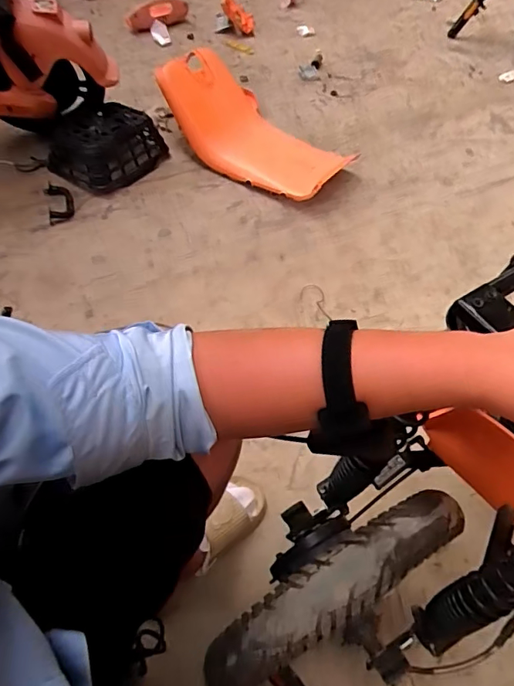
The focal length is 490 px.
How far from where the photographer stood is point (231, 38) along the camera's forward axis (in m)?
2.08

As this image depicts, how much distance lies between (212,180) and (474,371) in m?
1.35

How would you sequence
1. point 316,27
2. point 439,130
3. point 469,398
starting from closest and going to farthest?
point 469,398, point 439,130, point 316,27

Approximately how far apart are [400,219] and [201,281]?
0.71 m

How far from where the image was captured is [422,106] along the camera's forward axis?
6.429 feet

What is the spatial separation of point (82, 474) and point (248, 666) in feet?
1.06

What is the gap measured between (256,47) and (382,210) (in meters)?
1.09

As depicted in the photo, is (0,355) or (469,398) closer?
(0,355)

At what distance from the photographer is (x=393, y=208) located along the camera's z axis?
1.55 meters

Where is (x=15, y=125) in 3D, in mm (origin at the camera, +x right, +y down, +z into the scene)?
(-780, -702, 1570)

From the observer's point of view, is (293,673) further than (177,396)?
Yes

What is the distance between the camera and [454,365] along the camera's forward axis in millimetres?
339

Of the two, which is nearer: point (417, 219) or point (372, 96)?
point (417, 219)

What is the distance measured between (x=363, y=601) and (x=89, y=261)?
42.43 inches

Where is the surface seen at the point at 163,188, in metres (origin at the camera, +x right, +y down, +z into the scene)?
(-0.288, -0.473, 1.493)

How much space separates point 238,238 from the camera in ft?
4.52

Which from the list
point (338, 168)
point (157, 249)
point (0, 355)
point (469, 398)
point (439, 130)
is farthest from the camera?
point (439, 130)

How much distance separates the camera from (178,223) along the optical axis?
140.8 cm

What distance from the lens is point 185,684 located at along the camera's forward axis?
72.7cm

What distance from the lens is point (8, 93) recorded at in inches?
51.99

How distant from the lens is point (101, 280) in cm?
125.5

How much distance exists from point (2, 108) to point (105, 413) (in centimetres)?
139.5

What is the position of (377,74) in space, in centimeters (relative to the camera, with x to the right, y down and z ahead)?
(52.1, -115.7, 209.6)
